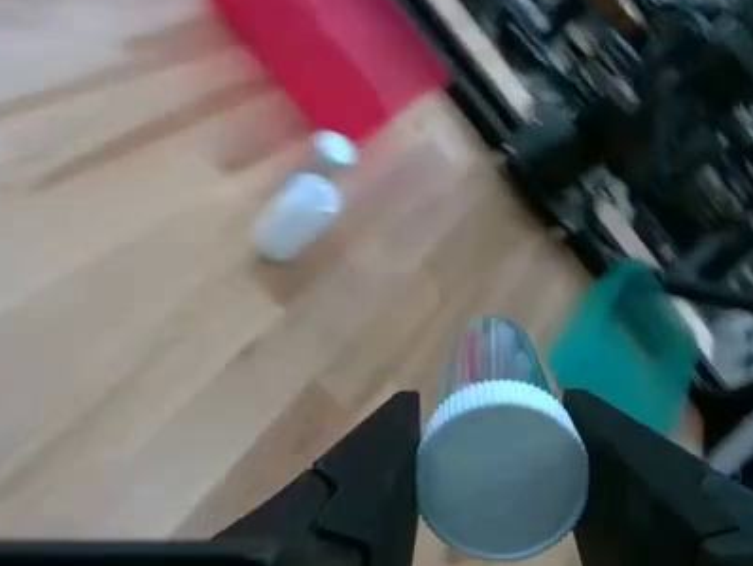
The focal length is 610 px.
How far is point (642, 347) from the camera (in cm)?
70.4
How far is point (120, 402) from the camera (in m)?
0.316
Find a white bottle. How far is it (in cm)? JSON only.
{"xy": [305, 207], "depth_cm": 38.5}
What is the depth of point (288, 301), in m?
0.415
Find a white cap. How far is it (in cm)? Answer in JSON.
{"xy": [502, 459], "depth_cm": 8.5}
